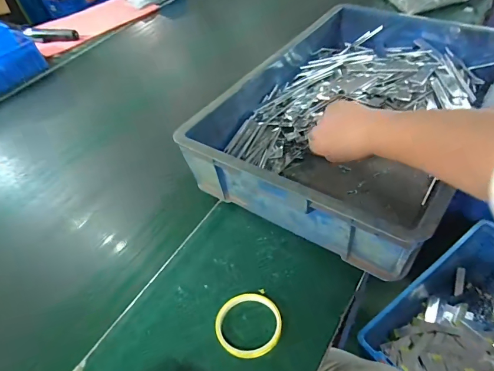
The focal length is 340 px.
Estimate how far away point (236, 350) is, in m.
0.458
